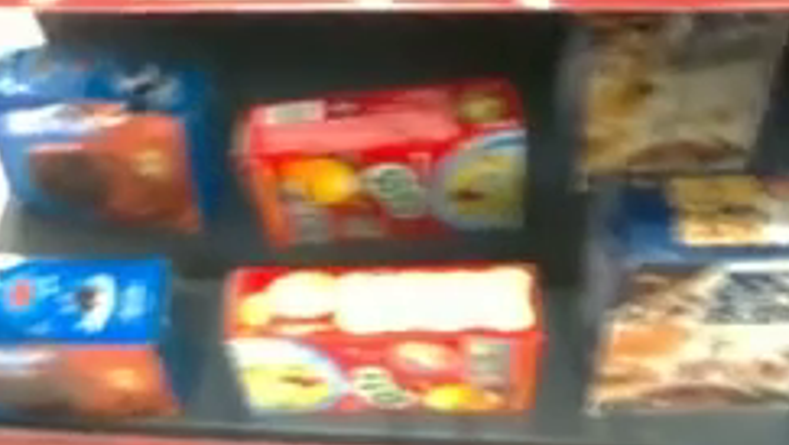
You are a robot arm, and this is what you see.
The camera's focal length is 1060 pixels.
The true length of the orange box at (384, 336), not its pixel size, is 16 cm.
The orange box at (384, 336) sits 53 cm from the camera.
